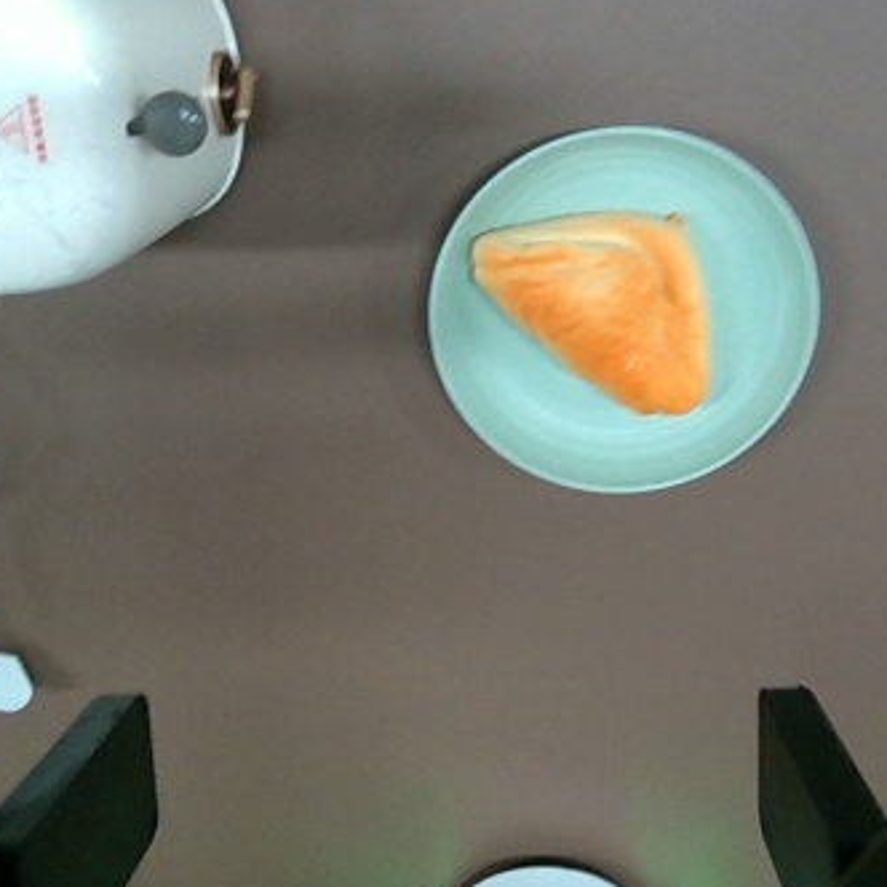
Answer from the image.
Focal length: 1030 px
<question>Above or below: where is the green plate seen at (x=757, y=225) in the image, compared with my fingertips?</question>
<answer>above</answer>
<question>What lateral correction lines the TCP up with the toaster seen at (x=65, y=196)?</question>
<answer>left 16.0 centimetres</answer>
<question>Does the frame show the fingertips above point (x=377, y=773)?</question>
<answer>yes</answer>
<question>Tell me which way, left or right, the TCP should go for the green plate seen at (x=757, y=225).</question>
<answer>right</answer>
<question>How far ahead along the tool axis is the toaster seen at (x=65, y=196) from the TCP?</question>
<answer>22.7 centimetres</answer>
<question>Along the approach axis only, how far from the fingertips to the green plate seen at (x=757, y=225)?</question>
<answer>38.4 centimetres</answer>
